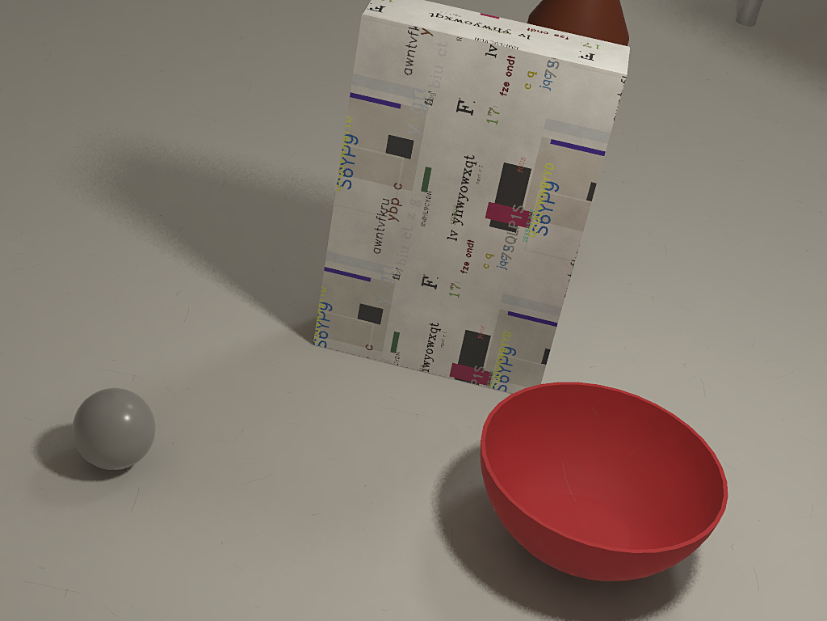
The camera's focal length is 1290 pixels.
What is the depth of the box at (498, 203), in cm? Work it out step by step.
Actual span ≈ 18.8 cm
Edges: (339, 167), (585, 223)
Span in the image = √((585 − 339)² + (223 − 167)²) = 252 px
Depth = focal length × actual span / span in the image = 1290 × 18.8 / 252 = 96.2 cm
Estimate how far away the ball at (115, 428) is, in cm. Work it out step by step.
Actual span ≈ 5.5 cm
Edges: (73, 428), (155, 428)
Span in the image = 155 − 73 = 82 px
Depth = focal length × actual span / span in the image = 1290 × 5.5 / 82 = 86.5 cm
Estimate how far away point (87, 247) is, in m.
1.12
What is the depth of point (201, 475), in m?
0.92
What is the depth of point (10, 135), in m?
1.26
